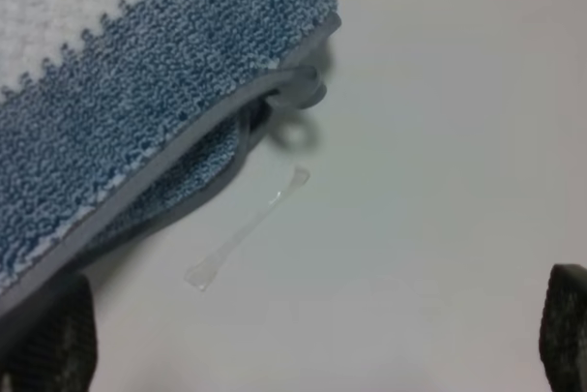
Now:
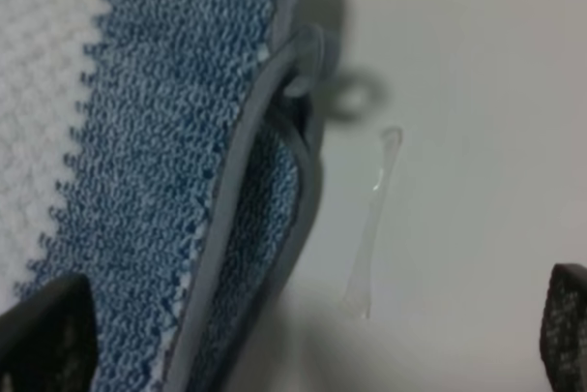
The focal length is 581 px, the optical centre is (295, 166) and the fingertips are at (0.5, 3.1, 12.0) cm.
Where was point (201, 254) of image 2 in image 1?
[141, 168]
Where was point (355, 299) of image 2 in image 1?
[203, 272]
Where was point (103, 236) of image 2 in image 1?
[74, 107]
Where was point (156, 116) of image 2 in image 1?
[175, 52]
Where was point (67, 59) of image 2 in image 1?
out of view
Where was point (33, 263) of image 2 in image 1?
[7, 90]
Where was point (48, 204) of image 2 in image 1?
[47, 55]
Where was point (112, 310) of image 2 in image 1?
[55, 165]
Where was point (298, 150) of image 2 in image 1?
[242, 142]
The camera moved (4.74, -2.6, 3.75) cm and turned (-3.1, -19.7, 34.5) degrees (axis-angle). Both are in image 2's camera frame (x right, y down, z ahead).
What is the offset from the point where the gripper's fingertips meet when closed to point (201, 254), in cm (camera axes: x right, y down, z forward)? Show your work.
Match in image 1: (141, 168)
Lens distortion: small
Corrected for the turn = (141, 168) rotated by (3.1, 19.7, -34.5) degrees = (351, 165)
Disparity in x = 351 - 201 = 150 px
Pixels from centre = 351 - 295 = 56 px
Depth = (focal length · move right - pixels from centre · move ahead) / disparity = (581 · 4.74 - 56 · 3.75) / 150 = (2753.94 - 210) / 150 = 2543.94 / 150 = 17.0 cm
Right of the camera = (x - centre x) · depth / focal length = (201 - 295) · 17.0 / 581 = -2.8 cm
Down from the camera = (y - centre y) · depth / focal length = (254 - 166) · 17.0 / 581 = 2.6 cm
Offset = (right, down, depth) - fingertips = (-2.8, 2.6, 17.0) - (0.5, 3.1, 12.0) = (-3.3, -0.5, 5.0) cm
Would the fingertips close on that exact spot? no
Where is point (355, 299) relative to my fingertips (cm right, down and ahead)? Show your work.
Match in image 1: (203, 272)
Lens distortion: small
Corrected for the turn = (203, 272) rotated by (3.1, 19.7, -34.5) degrees = (461, 218)
Disparity in x = 461 - 355 = 106 px
Pixels from centre = 461 - 295 = 166 px
Depth = (focal length · move right - pixels from centre · move ahead) / disparity = (581 · 4.74 - 166 · 3.75) / 106 = (2753.94 - 622.5) / 106 = 2131.44 / 106 = 20.1 cm
Right of the camera = (x - centre x) · depth / focal length = (355 - 295) · 20.1 / 581 = 2.1 cm
Down from the camera = (y - centre y) · depth / focal length = (299 - 166) · 20.1 / 581 = 4.6 cm
Offset = (right, down, depth) - fingertips = (2.1, 4.6, 20.1) - (0.5, 3.1, 12.0) = (1.6, 1.5, 8.1) cm
Would the fingertips close on that exact spot? no
